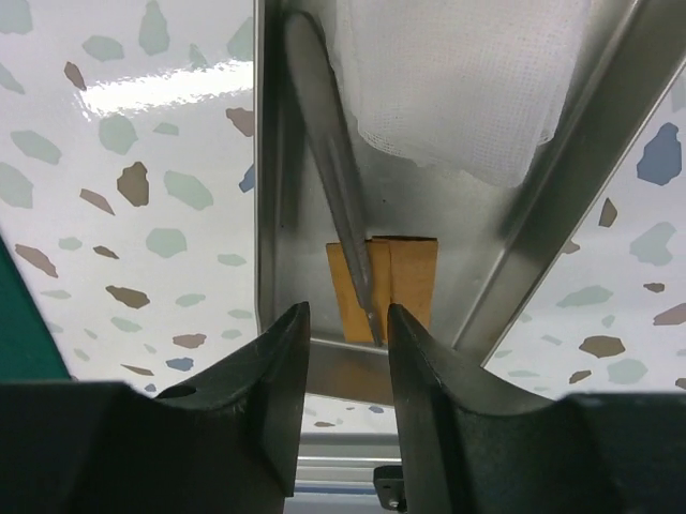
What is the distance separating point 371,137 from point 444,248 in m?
0.065

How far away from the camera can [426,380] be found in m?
0.081

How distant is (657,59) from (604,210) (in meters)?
0.061

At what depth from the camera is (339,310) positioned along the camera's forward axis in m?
0.190

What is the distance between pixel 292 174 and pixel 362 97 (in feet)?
0.154

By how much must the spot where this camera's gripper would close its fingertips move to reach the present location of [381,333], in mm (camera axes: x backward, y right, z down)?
(-42, 15, 14)

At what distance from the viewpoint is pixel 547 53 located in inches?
3.40

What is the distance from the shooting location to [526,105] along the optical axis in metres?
0.092

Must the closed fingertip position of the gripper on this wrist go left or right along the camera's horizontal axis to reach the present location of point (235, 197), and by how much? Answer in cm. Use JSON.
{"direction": "left", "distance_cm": 4.1}

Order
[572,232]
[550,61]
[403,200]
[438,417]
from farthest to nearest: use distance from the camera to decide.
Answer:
[403,200], [572,232], [550,61], [438,417]

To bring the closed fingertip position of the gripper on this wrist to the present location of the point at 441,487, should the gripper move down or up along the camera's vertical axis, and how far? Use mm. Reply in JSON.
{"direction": "down", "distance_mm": 18}

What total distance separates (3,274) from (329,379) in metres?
0.157

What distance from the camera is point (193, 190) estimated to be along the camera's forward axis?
0.496ft

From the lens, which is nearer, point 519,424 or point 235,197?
point 519,424

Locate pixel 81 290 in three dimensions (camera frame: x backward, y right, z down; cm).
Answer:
(-19.8, -12.8, 1.3)

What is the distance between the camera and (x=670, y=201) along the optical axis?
139 millimetres

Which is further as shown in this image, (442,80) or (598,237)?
(598,237)

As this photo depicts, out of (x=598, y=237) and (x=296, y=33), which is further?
(x=598, y=237)

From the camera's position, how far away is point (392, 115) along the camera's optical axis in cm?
10.3

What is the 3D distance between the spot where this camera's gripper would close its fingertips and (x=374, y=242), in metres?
0.029

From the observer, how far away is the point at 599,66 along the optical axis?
0.111 meters

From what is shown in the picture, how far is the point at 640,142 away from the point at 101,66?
0.162m

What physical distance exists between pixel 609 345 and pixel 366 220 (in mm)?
133

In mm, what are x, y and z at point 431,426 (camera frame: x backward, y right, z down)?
(-71, 14, 28)

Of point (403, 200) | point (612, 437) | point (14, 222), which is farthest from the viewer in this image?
point (14, 222)

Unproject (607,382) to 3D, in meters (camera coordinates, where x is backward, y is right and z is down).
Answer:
(-0.215, 0.132, 0.061)

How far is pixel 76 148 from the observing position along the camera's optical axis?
143 mm
